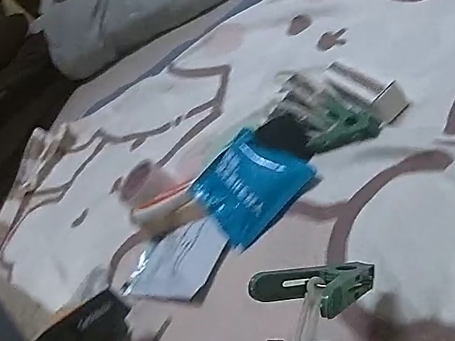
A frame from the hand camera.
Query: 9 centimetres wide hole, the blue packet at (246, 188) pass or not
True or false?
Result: true
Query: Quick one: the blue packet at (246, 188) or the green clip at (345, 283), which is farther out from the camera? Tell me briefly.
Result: The blue packet, it's more distant.
